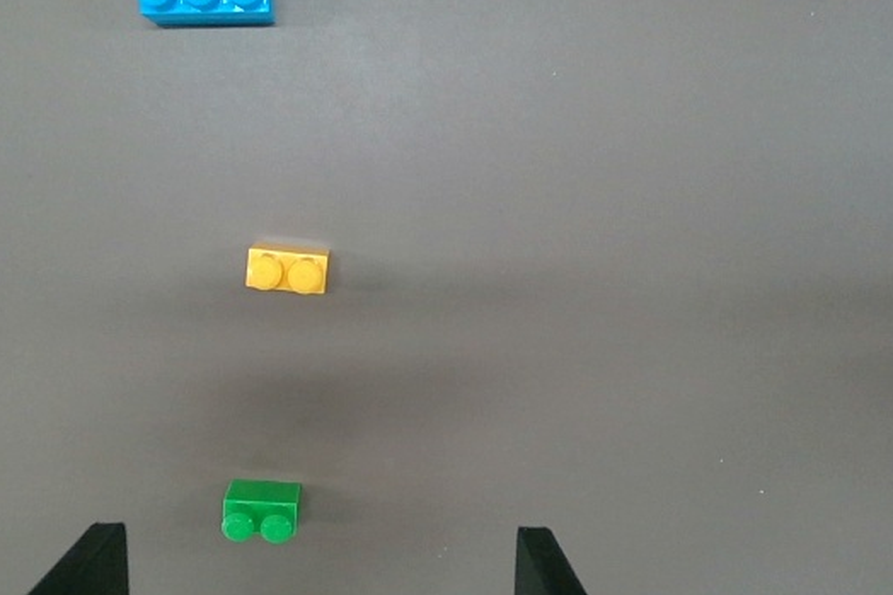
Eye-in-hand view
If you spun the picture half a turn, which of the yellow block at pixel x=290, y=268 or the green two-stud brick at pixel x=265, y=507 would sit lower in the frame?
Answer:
the yellow block
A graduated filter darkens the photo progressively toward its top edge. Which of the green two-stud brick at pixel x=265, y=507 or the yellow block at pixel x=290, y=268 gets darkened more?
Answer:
the yellow block
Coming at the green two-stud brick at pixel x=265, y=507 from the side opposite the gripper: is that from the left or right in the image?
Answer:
left
